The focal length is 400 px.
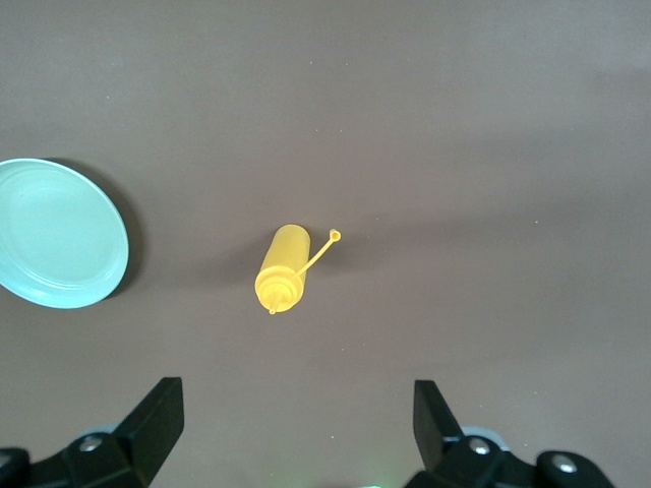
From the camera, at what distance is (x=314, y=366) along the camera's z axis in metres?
0.586

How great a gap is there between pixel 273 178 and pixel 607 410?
0.627m

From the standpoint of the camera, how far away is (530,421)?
62.3 centimetres

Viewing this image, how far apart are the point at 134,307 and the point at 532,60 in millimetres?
594

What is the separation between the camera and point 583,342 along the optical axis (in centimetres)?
57.0

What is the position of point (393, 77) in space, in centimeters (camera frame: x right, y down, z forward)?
(7.4, -19.1, 44.5)

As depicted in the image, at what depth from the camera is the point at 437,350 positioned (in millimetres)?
574

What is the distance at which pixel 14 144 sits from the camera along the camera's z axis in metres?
0.473

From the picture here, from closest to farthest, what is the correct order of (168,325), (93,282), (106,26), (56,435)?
1. (106,26)
2. (93,282)
3. (168,325)
4. (56,435)

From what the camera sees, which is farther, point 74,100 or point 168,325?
point 168,325

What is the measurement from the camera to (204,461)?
0.655 meters

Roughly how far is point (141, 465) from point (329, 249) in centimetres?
41.1

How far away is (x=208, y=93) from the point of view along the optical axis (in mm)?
452

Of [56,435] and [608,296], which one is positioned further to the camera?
[56,435]

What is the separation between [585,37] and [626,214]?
0.225 m

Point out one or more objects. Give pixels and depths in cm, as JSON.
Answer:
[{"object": "mustard bottle", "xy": [282, 268], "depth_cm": 37.9}]

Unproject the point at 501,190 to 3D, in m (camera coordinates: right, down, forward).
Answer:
(0.217, -0.069, 0.490)

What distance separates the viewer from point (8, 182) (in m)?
0.476
